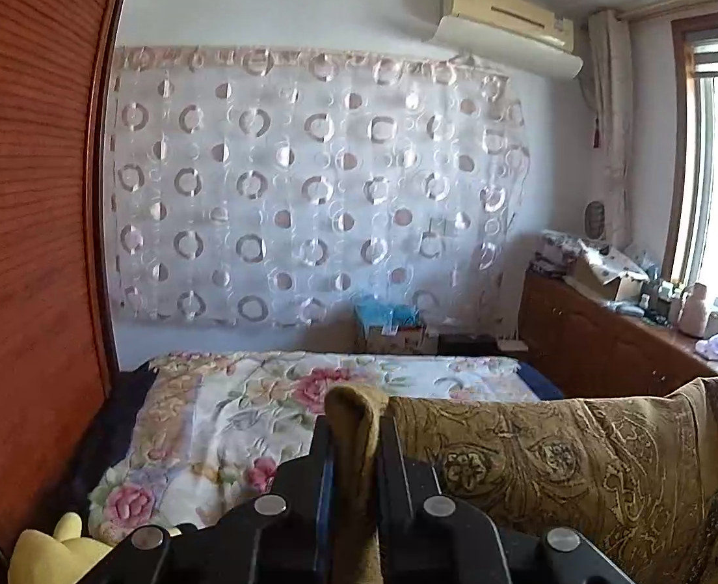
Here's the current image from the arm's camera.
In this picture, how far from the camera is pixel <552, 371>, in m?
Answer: 1.85 m
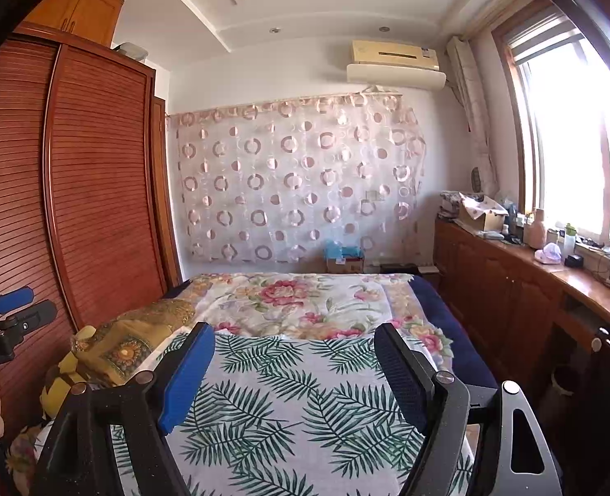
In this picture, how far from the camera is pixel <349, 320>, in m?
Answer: 0.97 m
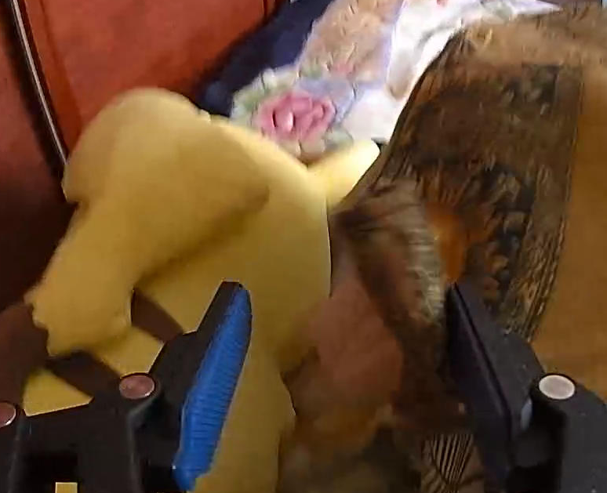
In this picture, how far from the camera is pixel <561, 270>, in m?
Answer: 0.12 m
